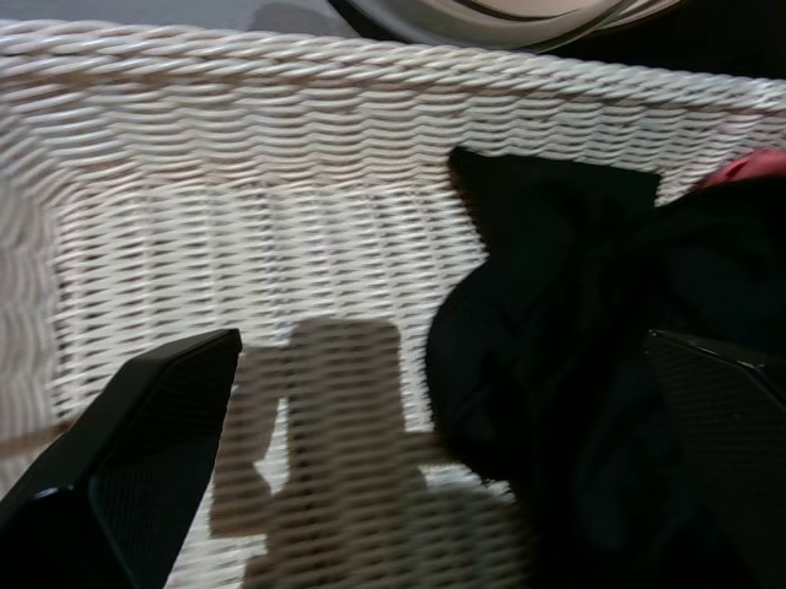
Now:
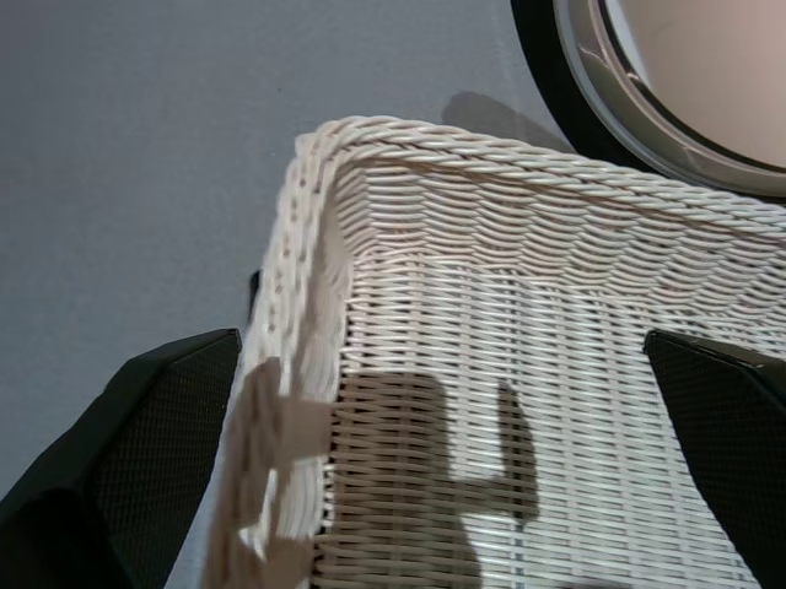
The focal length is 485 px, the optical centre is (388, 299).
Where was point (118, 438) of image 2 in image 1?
on the gripper
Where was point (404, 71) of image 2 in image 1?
out of view
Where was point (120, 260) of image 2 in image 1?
out of view
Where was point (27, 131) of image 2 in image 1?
out of view
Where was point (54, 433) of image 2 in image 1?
out of view
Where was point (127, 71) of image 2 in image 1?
out of view
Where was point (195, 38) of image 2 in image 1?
out of view
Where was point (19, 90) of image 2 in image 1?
out of view
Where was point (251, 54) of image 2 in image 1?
out of view
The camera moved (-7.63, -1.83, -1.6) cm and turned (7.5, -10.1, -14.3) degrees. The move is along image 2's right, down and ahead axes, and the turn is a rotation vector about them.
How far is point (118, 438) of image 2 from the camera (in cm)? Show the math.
In image 1: it moves with the camera, so can't triangulate
Depth: about 6.7 cm
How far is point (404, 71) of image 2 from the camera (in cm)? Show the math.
In image 1: out of view, so can't triangulate
Depth: about 70.8 cm
